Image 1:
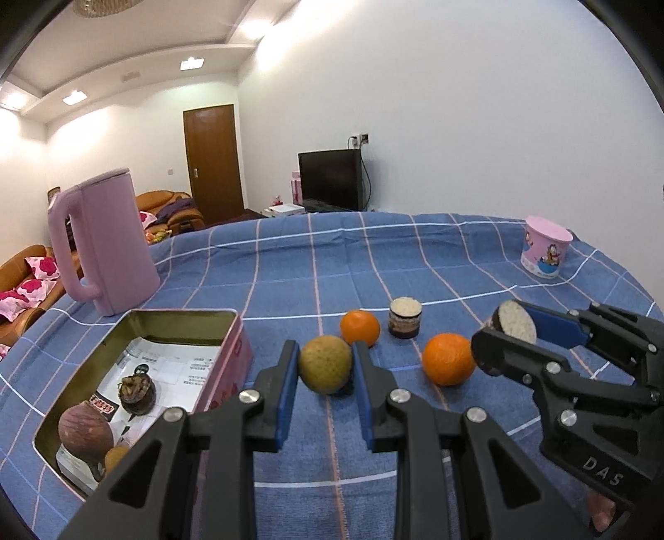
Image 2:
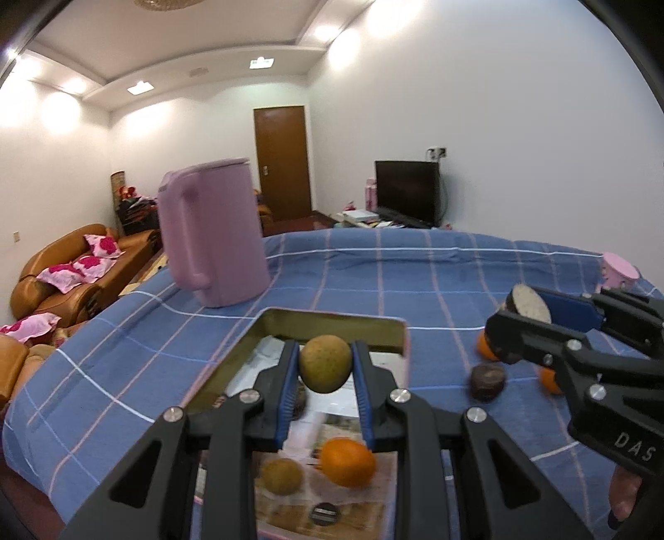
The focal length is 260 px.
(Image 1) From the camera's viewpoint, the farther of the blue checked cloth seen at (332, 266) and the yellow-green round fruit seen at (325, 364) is the blue checked cloth.
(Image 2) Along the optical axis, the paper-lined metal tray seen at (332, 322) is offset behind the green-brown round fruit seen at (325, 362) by 0.15 meters.
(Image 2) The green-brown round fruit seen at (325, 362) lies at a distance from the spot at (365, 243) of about 0.35 meters.
